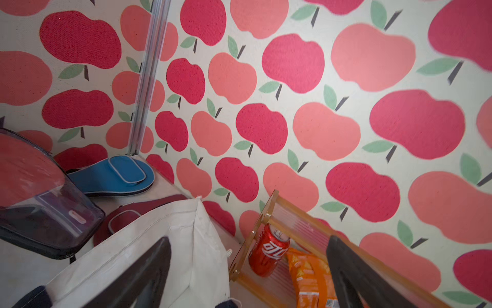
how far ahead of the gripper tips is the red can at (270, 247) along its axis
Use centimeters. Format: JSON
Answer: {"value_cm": 18}
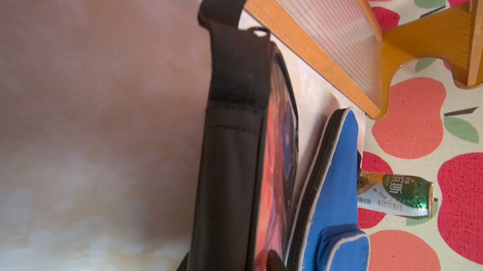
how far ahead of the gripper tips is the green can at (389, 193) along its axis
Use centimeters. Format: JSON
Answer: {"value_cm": 20}
